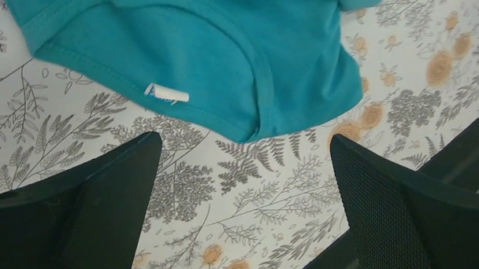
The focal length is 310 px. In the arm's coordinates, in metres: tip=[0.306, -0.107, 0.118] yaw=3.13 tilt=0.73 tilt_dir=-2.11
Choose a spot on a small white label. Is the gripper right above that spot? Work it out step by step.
Small white label: pixel (166, 94)
Going straight down, the gripper lands at: (191, 95)
Gap right in the picture ≈ -0.020 m
Gap up in the picture ≈ 0.004 m
Picture right, in the arm's axes = (cos(yaw), sin(yaw)) = (cos(3.13), sin(3.13)) = (-1.000, 0.012)
Picture up, in the arm's axes = (-sin(yaw), cos(yaw)) = (-0.012, -1.000)
Move = gap right × picture right + gap up × picture up = -0.020 × (-1.000, 0.012) + 0.004 × (-0.012, -1.000) = (0.020, -0.004) m
Target = tip + move = (0.306, -0.107) + (0.020, -0.004) = (0.326, -0.111) m
Length of the move = √(0.020² + (-0.004)²) = 0.02040 m
Lined up (within 0.02 m)? 0.02040 ≥ 0.02, so no
